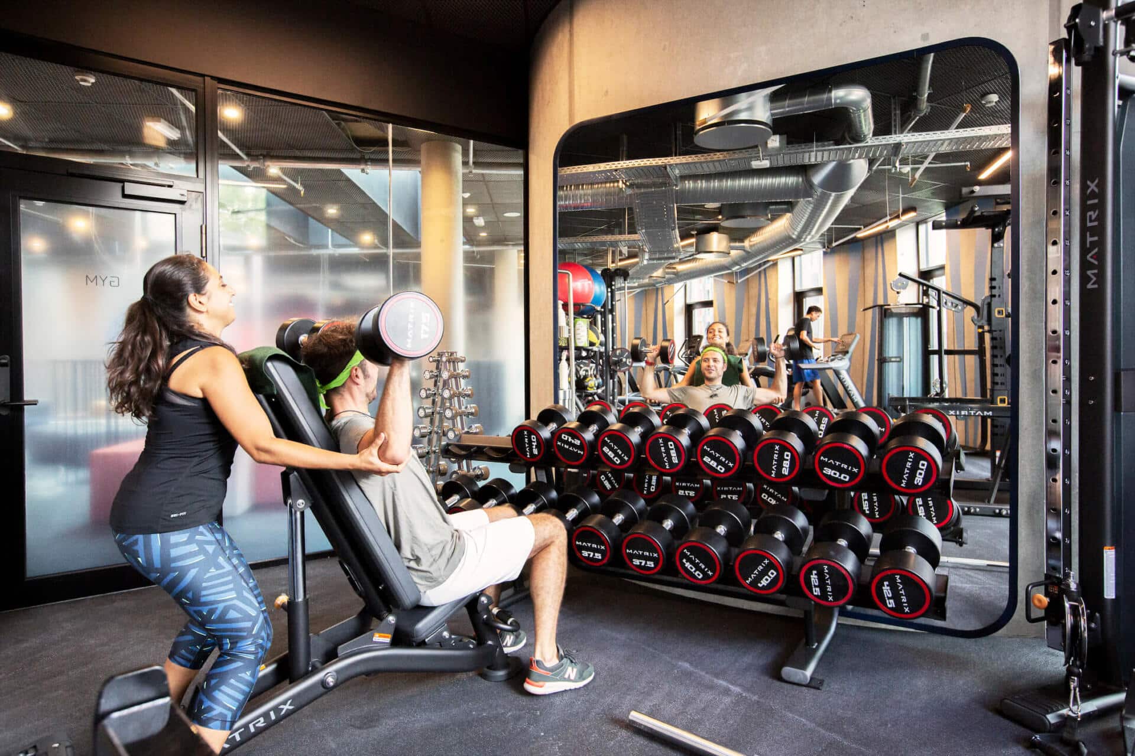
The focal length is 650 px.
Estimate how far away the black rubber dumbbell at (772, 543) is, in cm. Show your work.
Edge pixels: (793, 506), (749, 590)
Actual span ≈ 31.5 cm
Apparent span = sqrt((793 - 749)^2 + (590 - 506)^2) = 95 px
Distance = focal length * actual span / apparent span = 650 * 31.5 / 95 = 215.5 cm
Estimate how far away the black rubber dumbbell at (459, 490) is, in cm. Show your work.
Edge pixels: (440, 502), (475, 477)
Actual span ≈ 18.4 cm
Apparent span = sqrt((475 - 440)^2 + (502 - 477)^2) = 43 px
Distance = focal length * actual span / apparent span = 650 * 18.4 / 43 = 278.1 cm
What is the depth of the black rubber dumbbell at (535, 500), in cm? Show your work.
Edge pixels: (512, 503), (554, 487)
Actual span ≈ 18.6 cm
Apparent span = sqrt((554 - 512)^2 + (503 - 487)^2) = 45 px
Distance = focal length * actual span / apparent span = 650 * 18.6 / 45 = 268.7 cm
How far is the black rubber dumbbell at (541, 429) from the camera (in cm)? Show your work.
Edge pixels: (513, 449), (569, 412)
Actual span ≈ 28.3 cm
Apparent span = sqrt((569 - 513)^2 + (449 - 412)^2) = 67 px
Distance = focal length * actual span / apparent span = 650 * 28.3 / 67 = 274.6 cm
